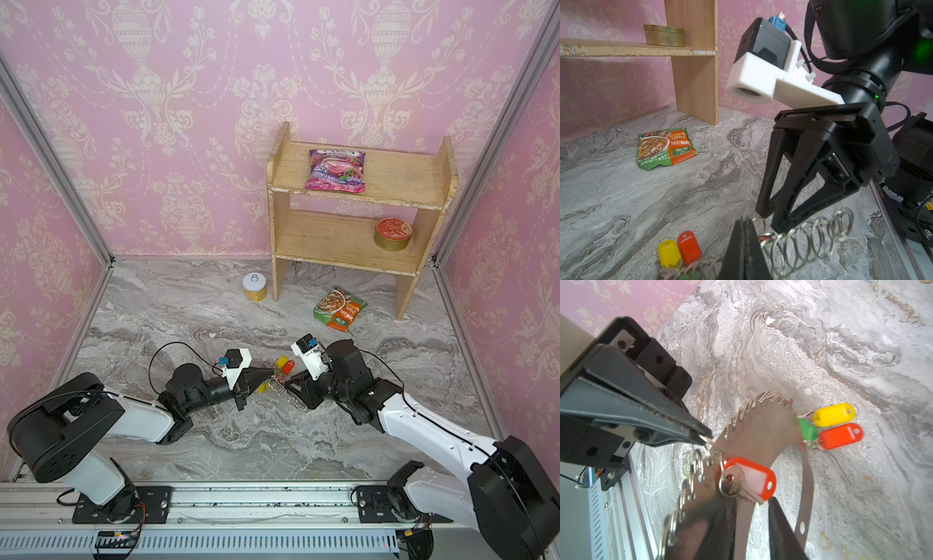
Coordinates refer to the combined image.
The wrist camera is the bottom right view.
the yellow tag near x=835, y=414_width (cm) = 2.2
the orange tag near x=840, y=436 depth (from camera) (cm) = 17.6
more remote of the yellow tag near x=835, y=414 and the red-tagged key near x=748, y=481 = yellow tag
